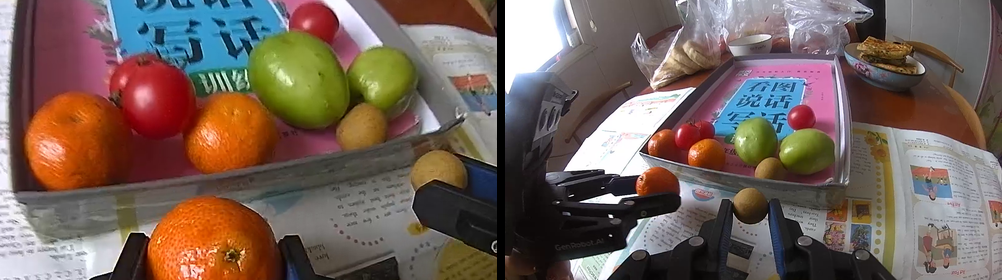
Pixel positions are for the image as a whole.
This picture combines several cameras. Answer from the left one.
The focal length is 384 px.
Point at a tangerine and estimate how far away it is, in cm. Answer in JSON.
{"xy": [215, 263], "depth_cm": 9.4}
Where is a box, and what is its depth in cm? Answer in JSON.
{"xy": [226, 184], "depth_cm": 14.2}
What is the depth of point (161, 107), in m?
0.143
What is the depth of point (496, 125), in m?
0.263
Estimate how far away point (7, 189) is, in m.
0.155
